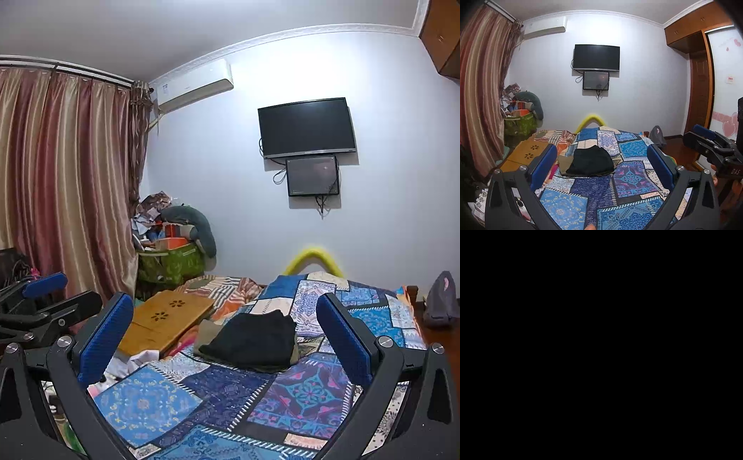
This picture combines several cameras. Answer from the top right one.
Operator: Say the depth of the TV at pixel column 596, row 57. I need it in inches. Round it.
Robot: 60 in
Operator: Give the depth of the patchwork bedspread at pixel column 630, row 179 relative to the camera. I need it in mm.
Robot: 452 mm
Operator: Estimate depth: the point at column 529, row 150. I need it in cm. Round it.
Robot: 70 cm
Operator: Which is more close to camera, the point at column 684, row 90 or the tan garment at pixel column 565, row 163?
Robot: The tan garment at pixel column 565, row 163
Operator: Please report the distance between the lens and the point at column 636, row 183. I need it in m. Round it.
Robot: 0.40 m
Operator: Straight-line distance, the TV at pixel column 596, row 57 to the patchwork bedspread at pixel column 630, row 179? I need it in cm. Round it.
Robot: 162 cm
